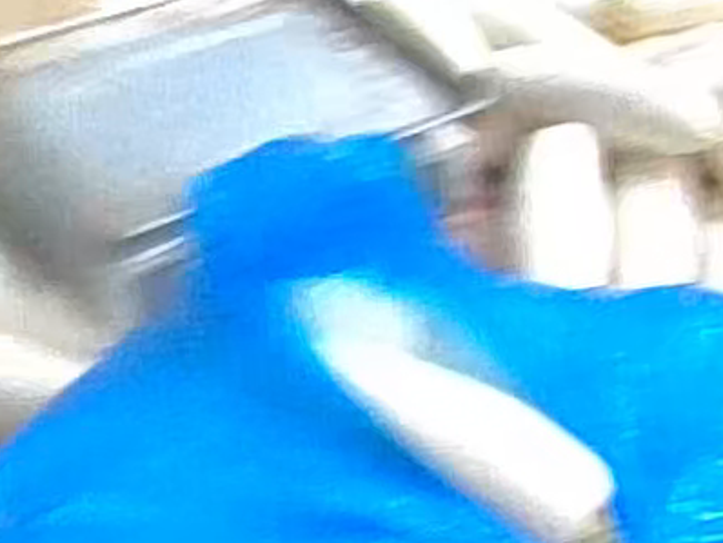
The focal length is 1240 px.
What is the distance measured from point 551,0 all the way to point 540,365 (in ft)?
2.348

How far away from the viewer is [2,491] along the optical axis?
0.472 m

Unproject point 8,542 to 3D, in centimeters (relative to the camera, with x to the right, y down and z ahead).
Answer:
(-12.7, 9.7, 43.2)

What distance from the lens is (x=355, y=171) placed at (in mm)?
594

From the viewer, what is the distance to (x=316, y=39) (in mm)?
1004

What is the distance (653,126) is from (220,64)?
340 millimetres

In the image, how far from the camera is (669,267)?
3.041 ft

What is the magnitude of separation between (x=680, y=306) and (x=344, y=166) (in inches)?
6.66

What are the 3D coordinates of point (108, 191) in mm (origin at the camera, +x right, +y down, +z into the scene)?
(-184, -58, 891)

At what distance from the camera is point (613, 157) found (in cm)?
98.9

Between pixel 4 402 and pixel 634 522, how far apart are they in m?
0.433

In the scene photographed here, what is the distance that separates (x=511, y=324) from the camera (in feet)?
1.912

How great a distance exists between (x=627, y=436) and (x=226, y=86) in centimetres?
54.2

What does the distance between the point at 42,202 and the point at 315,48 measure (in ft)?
0.836

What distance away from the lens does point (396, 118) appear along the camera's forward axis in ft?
3.138

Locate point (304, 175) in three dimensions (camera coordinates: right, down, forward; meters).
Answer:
(-0.028, -0.045, 0.590)

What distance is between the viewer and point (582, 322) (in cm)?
58.4

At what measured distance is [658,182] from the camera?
0.983 meters

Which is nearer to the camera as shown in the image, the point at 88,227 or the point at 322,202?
the point at 322,202
